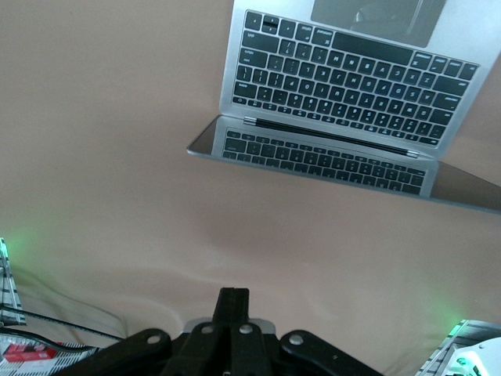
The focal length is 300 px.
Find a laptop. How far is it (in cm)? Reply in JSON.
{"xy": [354, 93], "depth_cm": 36.5}
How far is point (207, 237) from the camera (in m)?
0.479
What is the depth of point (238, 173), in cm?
42.5
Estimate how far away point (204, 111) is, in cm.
38.4
